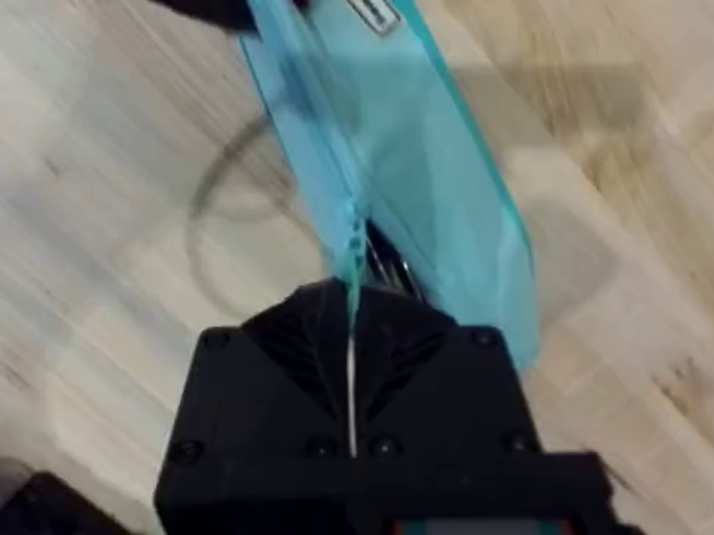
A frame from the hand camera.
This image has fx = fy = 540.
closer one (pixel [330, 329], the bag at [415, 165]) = pixel [330, 329]
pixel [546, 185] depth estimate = 29.8 cm
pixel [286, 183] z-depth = 29.9 cm
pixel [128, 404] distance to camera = 34.7 cm
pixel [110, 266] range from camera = 31.6 cm
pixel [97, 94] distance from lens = 28.3 cm
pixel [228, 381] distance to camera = 15.1 cm
